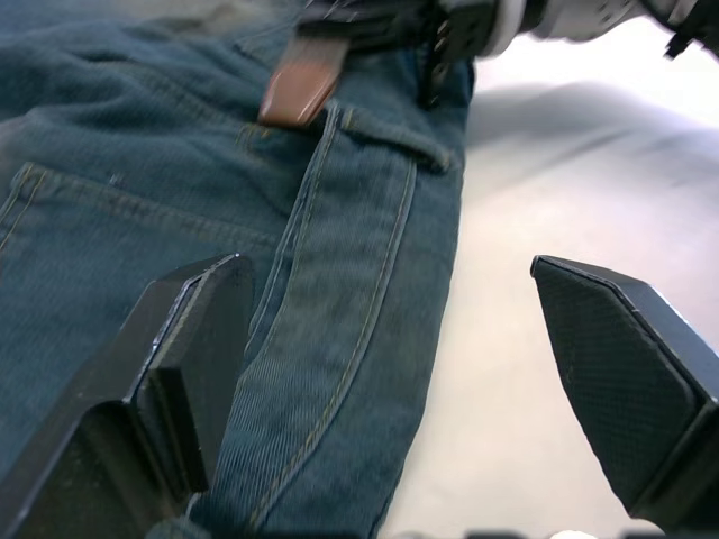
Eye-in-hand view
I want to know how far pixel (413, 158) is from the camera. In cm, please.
About 21.5cm.
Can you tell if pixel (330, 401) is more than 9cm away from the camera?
Yes.
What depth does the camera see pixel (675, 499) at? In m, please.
About 0.063m.
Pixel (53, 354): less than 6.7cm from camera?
No.
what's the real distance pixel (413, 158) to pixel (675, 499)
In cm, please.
About 17.6cm.
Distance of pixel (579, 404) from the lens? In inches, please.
About 3.3in.
